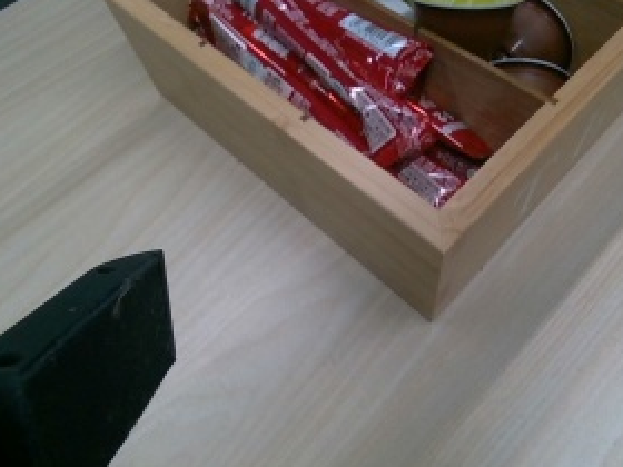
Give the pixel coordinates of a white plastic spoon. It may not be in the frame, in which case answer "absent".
absent

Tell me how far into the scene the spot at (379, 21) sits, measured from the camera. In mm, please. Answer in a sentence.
The distance between the lens and the spot at (379, 21) is 228 millimeters.

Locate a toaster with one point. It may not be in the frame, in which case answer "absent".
absent

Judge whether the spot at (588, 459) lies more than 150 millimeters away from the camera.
Yes

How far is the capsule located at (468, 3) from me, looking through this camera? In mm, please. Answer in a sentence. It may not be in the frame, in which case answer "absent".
The distance between the camera and the capsule located at (468, 3) comes out to 199 millimeters.

